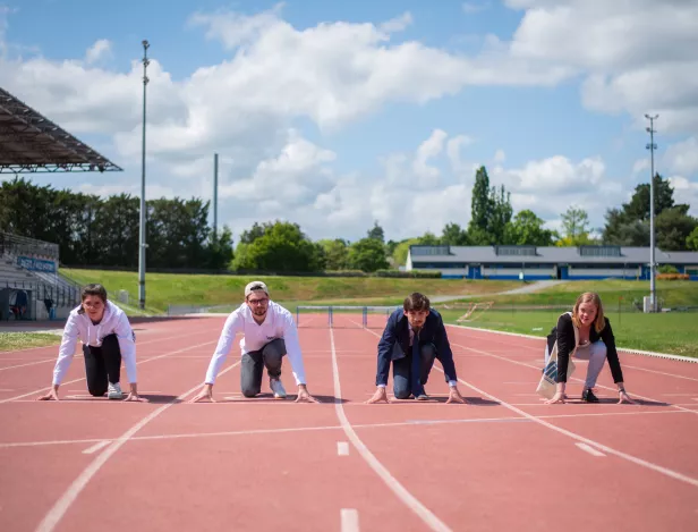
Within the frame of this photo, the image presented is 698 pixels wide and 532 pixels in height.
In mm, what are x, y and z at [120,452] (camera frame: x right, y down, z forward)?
(-1913, 1557, 7211)

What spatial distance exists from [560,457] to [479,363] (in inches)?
462

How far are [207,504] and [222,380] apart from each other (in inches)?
355

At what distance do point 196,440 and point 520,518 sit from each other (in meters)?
3.67

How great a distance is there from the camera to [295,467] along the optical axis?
657cm

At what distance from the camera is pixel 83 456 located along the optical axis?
7.00 m

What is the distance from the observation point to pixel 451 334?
33.9m

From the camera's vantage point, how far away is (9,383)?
13.5 meters

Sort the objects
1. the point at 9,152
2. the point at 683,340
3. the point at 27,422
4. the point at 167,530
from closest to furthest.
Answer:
the point at 167,530, the point at 27,422, the point at 683,340, the point at 9,152

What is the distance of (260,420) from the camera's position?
915 centimetres

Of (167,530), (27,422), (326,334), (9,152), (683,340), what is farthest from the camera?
(9,152)

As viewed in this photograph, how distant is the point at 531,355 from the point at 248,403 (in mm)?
12213

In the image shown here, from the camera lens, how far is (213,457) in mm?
6992

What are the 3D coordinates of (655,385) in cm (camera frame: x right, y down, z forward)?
(496, 192, 1391)

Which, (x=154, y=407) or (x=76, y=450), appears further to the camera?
(x=154, y=407)

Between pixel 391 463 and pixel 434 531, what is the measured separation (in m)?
2.02

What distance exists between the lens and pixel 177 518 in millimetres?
5035

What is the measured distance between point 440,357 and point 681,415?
9.38 ft

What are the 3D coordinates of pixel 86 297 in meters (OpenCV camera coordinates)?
(-3.15, 0.38, 10.32)

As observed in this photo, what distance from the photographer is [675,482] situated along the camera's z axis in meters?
6.13

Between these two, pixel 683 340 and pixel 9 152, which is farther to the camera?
pixel 9 152

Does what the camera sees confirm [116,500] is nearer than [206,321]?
Yes

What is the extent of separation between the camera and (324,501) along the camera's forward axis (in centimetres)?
548
